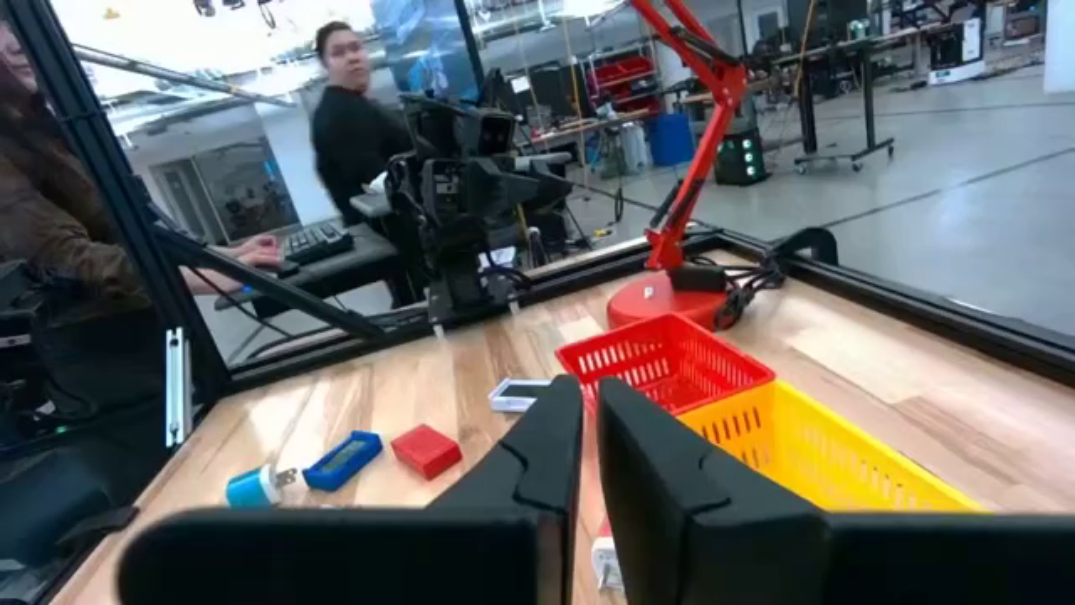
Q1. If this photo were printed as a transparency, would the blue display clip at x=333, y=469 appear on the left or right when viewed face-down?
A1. Right

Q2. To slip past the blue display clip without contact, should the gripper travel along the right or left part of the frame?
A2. Right

